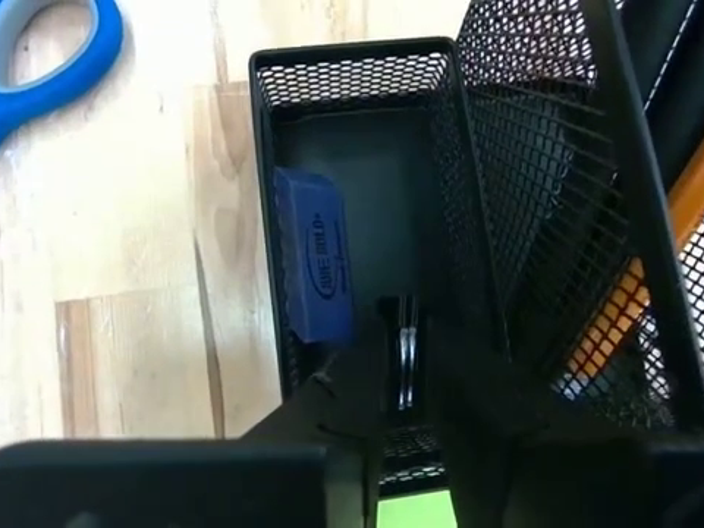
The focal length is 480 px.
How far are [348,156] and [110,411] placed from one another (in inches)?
4.20

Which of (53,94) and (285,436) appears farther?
(53,94)

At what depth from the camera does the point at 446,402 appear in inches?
3.47

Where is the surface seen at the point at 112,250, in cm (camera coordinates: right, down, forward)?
(-7.5, -0.4, 15.1)

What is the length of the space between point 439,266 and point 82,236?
0.369 feet

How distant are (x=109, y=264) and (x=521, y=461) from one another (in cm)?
13.5

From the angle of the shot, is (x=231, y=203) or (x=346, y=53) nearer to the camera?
(x=346, y=53)

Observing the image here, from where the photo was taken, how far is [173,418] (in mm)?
146

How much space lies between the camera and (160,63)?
15.9 centimetres

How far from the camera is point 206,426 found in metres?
0.145

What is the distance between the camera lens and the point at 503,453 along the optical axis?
0.064 meters

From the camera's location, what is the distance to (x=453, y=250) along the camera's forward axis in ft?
0.488

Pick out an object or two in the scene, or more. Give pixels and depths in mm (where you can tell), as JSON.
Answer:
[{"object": "small binder clip", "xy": [404, 352]}, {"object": "blue eraser", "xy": [314, 275], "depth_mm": 131}]

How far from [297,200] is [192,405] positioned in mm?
70

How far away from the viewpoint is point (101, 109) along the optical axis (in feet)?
0.514

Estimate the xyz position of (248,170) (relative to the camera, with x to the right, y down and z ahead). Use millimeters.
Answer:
(-33, -30, 155)

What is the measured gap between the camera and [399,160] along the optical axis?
0.155m

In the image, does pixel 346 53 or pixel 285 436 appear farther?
pixel 346 53
